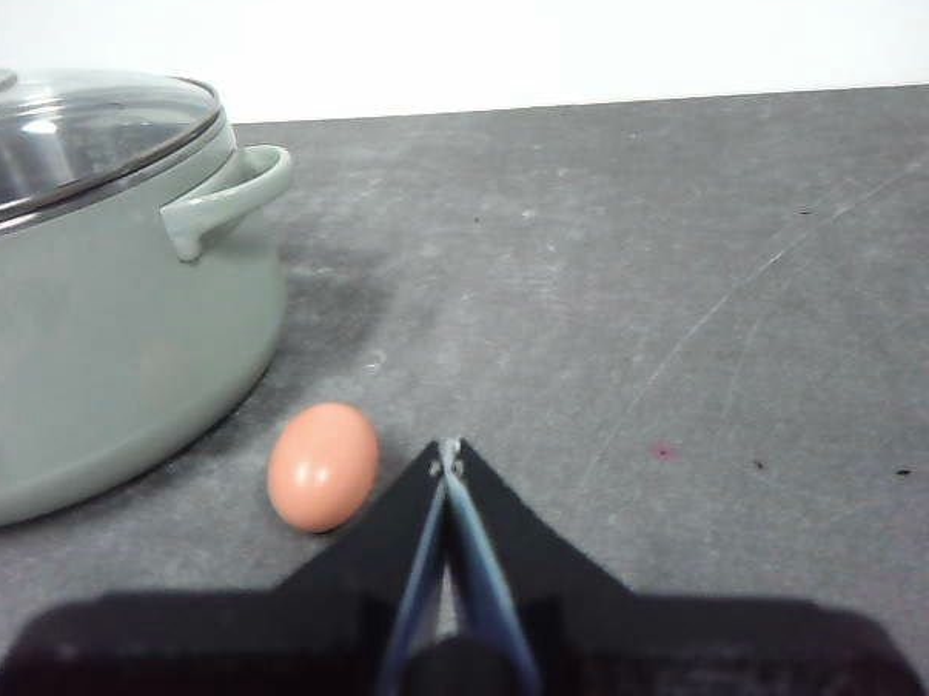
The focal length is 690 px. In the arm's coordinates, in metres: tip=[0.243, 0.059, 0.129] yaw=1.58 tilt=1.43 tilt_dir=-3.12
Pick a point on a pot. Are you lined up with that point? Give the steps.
Pot: pixel (90, 327)
Going straight down, the gripper lands: below the image
Offset right in the image: about -0.139 m
Offset up in the image: about 0.126 m
Image right, in the arm's axes = (cos(yaw), sin(yaw)) = (cos(1.58), sin(1.58)) = (-0.009, 1.000)
Image up, in the arm's axes = (-sin(yaw), cos(yaw)) = (-1.000, -0.009)
Move = offset right * image right + offset up * image up = -0.139 * (-0.009, 1.000) + 0.126 * (-1.000, -0.009) = (-0.125, -0.140) m
New position = tip + move = (0.243, 0.059) + (-0.125, -0.140) = (0.118, -0.081) m
Length of the move = sqrt((-0.125)^2 + (-0.140)^2) = 0.188 m
Lined up (within 0.02 m)? 0.188 >= 0.02, so no
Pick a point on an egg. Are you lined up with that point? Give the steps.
Egg: pixel (322, 465)
Going straight down, the gripper lands: below the image
Offset right in the image: about -0.055 m
Offset up in the image: about 0.103 m
Image right, in the arm's axes = (cos(yaw), sin(yaw)) = (cos(1.58), sin(1.58)) = (-0.009, 1.000)
Image up, in the arm's axes = (-sin(yaw), cos(yaw)) = (-1.000, -0.009)
Move = offset right * image right + offset up * image up = -0.055 * (-0.009, 1.000) + 0.103 * (-1.000, -0.009) = (-0.103, -0.056) m
New position = tip + move = (0.243, 0.059) + (-0.103, -0.056) = (0.140, 0.003) m
Length of the move = sqrt((-0.103)^2 + (-0.056)^2) = 0.117 m
Lined up (within 0.02 m)? 0.117 >= 0.02, so no
